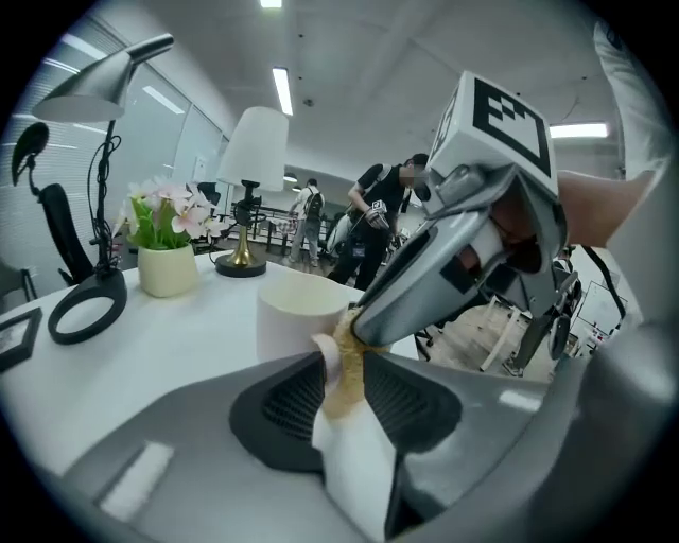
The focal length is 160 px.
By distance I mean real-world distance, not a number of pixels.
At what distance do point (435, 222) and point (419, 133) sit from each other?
4.478 metres

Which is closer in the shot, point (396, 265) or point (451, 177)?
point (451, 177)

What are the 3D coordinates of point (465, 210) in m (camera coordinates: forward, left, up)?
(0.070, -0.067, 0.034)

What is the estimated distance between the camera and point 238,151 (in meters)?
0.245

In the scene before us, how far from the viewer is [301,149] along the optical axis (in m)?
3.144

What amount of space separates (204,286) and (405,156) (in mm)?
4597

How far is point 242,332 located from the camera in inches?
7.25

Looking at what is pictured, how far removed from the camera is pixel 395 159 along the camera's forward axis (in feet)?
10.927

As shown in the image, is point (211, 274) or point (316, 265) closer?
point (211, 274)

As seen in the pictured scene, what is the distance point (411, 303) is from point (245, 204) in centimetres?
38.7

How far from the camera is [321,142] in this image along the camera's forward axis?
308.3 cm

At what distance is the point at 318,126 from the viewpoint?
2838mm

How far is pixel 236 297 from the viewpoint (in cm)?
25.5

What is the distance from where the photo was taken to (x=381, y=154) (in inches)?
128.17

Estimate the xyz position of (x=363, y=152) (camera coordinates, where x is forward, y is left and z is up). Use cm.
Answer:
(323.0, -53.4, 285.5)

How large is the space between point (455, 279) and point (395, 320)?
38 mm

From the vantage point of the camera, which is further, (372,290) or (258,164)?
(258,164)
